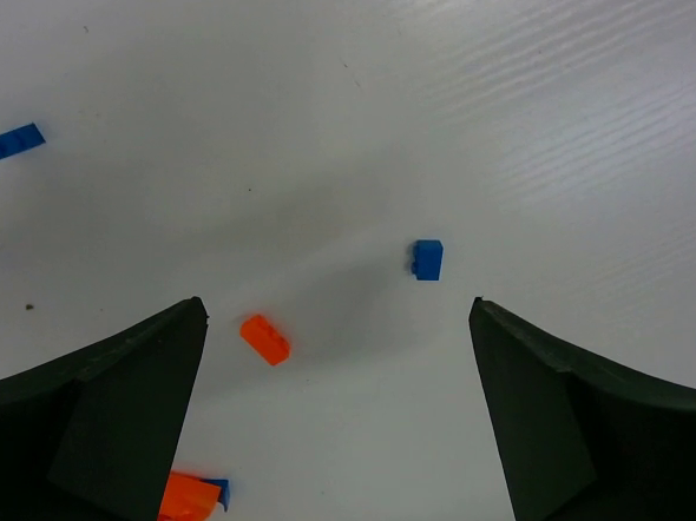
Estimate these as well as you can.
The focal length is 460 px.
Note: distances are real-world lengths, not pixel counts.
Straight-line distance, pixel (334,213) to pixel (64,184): 10.6 centimetres.
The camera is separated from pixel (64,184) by 18.1 centimetres.
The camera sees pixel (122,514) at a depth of 9.9 centimetres.
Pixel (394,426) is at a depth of 24.7 centimetres.
